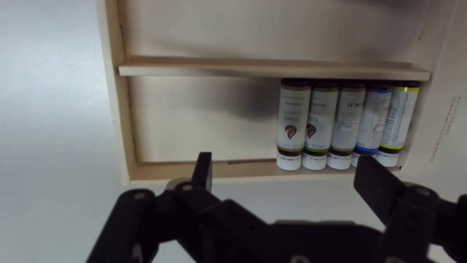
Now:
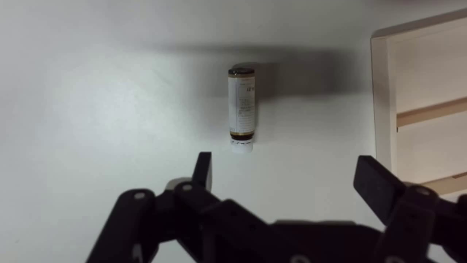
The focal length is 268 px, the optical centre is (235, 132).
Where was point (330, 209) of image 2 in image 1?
[63, 189]
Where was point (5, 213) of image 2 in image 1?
out of view
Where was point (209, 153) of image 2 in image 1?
on the gripper
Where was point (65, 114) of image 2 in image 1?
out of view
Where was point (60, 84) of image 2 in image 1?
out of view
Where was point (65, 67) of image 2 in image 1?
out of view
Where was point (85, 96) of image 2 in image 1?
out of view
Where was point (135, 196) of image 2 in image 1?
on the gripper
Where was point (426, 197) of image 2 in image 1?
on the gripper
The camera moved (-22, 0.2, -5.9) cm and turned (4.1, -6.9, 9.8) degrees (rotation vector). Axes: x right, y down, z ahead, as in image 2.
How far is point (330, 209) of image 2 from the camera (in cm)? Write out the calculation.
Same point in image 1: (63, 189)
Lens distortion: small
With the camera's turn undone = (63, 189) rotated by (-4.1, 6.9, -9.8) degrees = (115, 230)
Parallax in x = 115 - 330 = -215 px
Pixels from centre = 115 - 235 = -120 px
Depth = (focal length * move right - pixels from centre * move ahead) / parallax = (268 * (-22) - (-120) * (-5.9)) / (-215) = (-5896 - 708) / (-215) = -6604 / (-215) = 30.7 cm
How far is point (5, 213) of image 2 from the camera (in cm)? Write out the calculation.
Same point in image 1: out of view, so can't triangulate
Depth by eye ~ 26.8 cm
